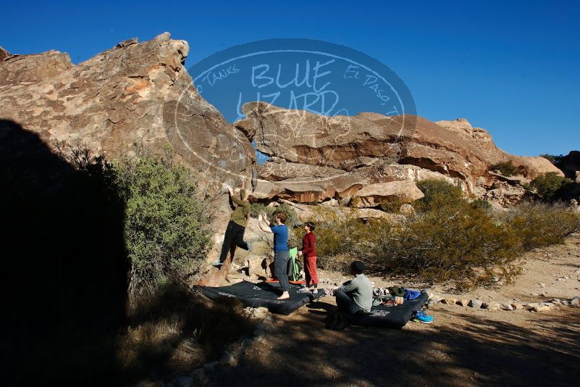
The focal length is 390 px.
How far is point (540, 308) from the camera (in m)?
6.023
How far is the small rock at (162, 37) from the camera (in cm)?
804.3
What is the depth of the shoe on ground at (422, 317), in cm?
502.3
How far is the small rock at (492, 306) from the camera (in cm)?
601.2
